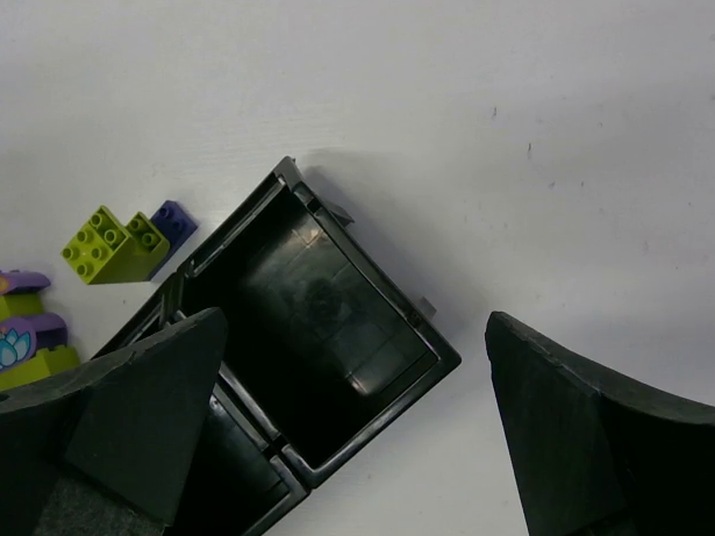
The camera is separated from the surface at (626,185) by 30 centimeters.
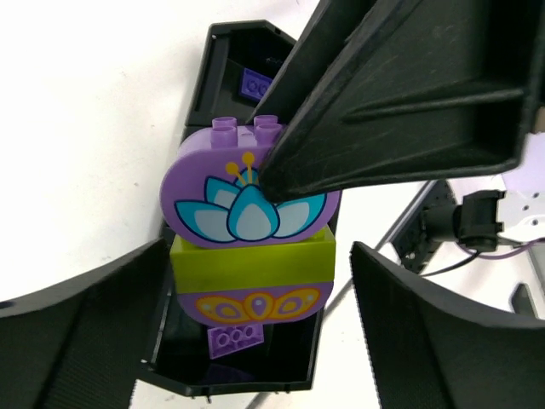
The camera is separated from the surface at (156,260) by 14 centimeters.
